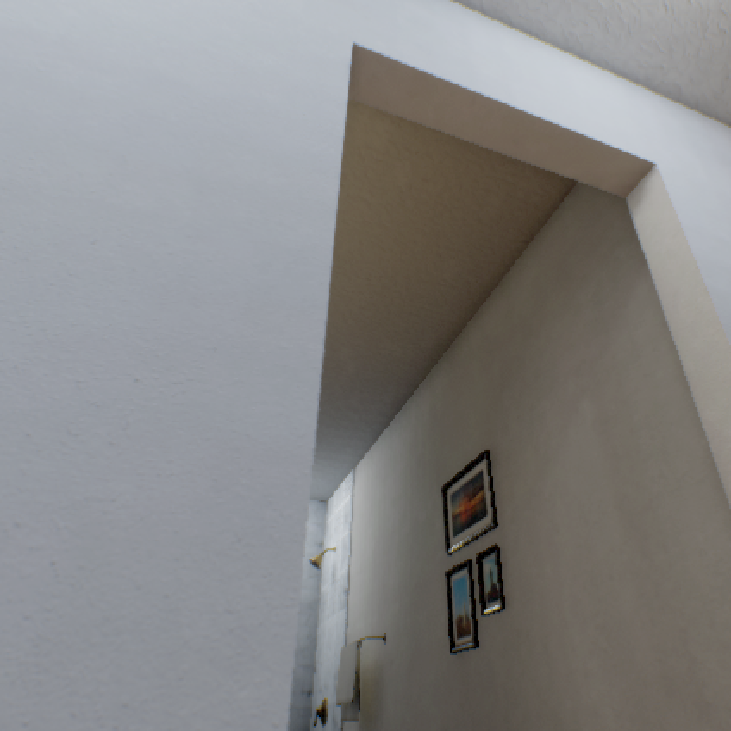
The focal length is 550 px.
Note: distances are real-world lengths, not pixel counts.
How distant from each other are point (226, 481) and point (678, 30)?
5.47ft

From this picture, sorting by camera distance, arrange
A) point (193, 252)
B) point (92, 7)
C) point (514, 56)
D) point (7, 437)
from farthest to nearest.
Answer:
point (514, 56)
point (92, 7)
point (193, 252)
point (7, 437)

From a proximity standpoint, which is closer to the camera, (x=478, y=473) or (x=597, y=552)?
(x=597, y=552)

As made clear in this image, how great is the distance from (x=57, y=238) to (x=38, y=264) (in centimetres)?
4

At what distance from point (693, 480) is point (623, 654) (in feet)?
1.53

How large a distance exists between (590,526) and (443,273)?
120cm

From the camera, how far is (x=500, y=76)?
1.28 metres

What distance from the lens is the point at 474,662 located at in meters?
1.93

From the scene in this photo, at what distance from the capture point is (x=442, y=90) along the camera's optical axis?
1.21 metres

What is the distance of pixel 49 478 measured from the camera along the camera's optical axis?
554mm

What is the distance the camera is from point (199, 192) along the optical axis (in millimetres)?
796

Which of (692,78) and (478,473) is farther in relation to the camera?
(478,473)

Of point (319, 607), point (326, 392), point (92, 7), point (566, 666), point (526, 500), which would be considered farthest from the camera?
point (319, 607)

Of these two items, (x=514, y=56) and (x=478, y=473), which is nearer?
(x=514, y=56)

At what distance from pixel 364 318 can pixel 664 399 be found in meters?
1.50

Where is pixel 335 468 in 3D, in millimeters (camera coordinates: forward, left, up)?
(4054, 198, -738)

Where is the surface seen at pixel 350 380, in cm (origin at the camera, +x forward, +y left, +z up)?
(303, 7, -8)

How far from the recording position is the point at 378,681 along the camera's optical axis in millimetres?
2799

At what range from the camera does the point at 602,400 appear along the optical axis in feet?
4.97

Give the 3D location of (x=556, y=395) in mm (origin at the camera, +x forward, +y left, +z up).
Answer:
(1747, -628, -98)

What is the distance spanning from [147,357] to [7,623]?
0.89 feet

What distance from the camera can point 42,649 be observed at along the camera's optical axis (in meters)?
0.49

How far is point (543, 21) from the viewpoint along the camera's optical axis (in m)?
1.43
